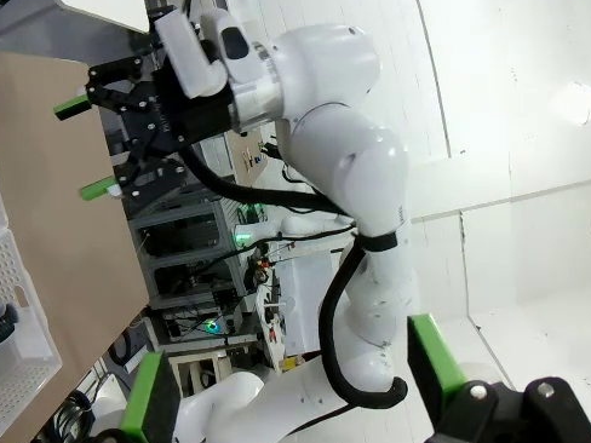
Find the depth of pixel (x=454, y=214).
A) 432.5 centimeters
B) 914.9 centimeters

A

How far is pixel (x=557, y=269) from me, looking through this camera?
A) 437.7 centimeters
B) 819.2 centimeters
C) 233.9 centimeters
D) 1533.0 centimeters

A

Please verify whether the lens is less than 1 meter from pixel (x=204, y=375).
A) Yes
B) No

B

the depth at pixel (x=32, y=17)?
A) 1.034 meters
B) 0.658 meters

A

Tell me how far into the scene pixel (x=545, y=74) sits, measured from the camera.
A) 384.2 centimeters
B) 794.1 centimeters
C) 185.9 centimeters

A

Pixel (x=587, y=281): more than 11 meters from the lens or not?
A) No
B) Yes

A

